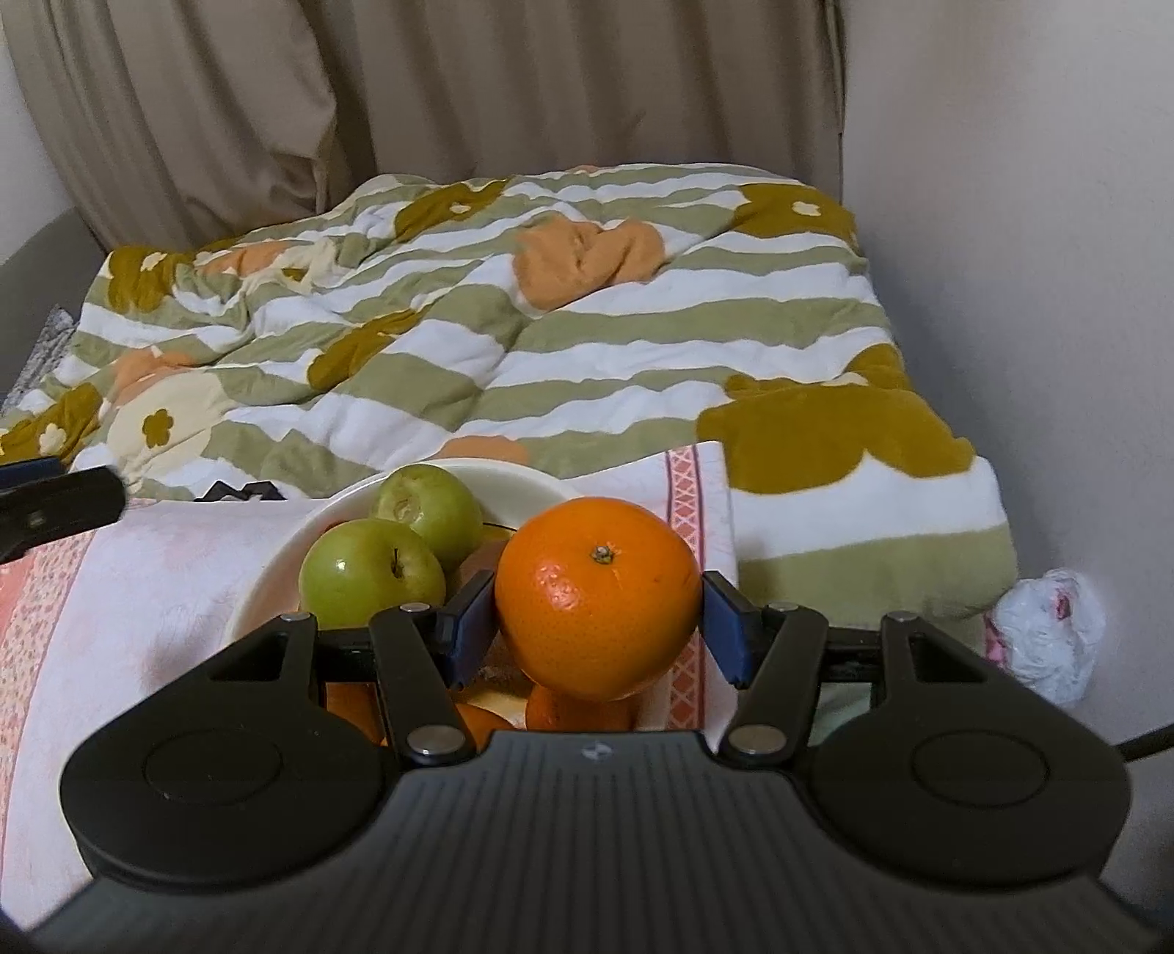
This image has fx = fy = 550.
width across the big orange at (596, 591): 4.9 centimetres
